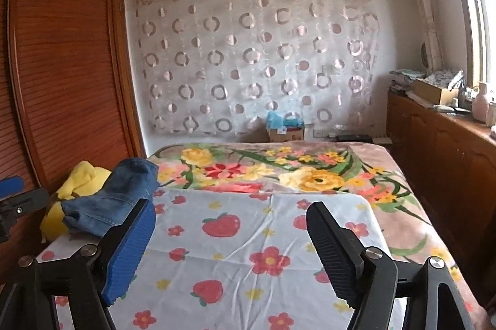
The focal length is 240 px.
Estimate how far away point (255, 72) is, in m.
2.074
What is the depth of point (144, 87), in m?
2.293
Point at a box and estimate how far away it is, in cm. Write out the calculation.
Position in the image: (294, 133)
Edge pixels: (268, 136), (304, 133)
Size in pixels = √((304 − 268)² + (136 − 133)²) = 36 px
Actual size ≈ 30.2 cm
Distance from the camera = focal length × actual size ÷ size in pixels = 240 × 30.2 ÷ 36 = 201.3 cm
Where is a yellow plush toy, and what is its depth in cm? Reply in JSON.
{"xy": [86, 179], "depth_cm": 76.4}
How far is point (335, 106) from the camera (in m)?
2.002
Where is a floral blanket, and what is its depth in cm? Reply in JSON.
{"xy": [262, 170], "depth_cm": 127.6}
